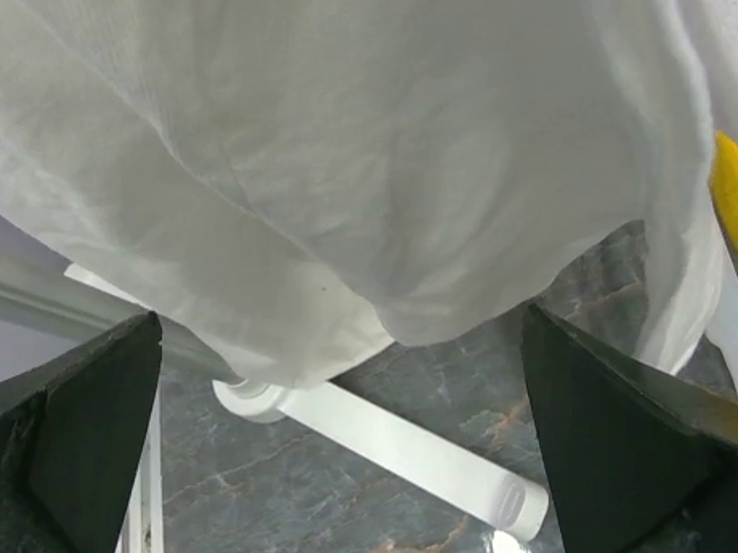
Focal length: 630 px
(1) Pixel (336, 439) — depth?
Solution: roughly 37.3 cm
(2) Pixel (586, 499) — depth?
Solution: roughly 11.3 cm
(3) Pixel (323, 476) — depth?
Solution: roughly 38.6 cm
(4) Pixel (356, 475) — depth?
Solution: roughly 38.0 cm
(5) Pixel (632, 327) — depth?
Solution: roughly 35.5 cm
(6) Pixel (34, 356) — depth?
Solution: roughly 42.9 cm
